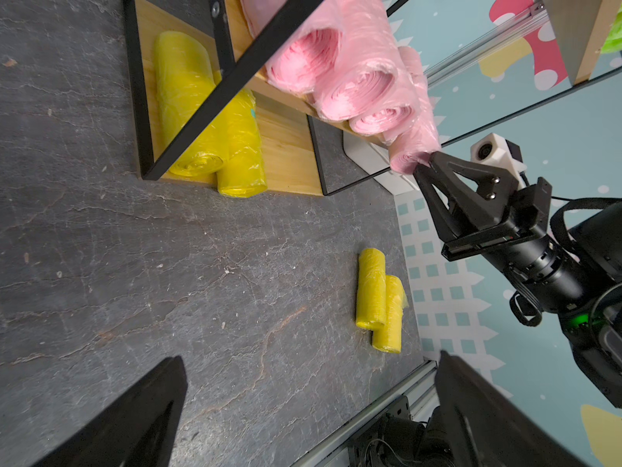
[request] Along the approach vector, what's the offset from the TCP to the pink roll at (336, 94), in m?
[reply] 0.141 m.
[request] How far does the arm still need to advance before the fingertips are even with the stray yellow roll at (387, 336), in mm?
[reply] 262 mm.
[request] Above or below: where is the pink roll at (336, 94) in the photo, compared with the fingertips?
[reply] Above.
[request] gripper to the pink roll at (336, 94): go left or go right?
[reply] Right.
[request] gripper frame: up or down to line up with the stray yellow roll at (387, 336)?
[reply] Down.
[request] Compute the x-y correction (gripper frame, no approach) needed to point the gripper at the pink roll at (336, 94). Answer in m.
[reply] 0.021 m right / 0.083 m up.
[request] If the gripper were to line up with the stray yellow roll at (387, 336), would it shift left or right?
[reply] Right.
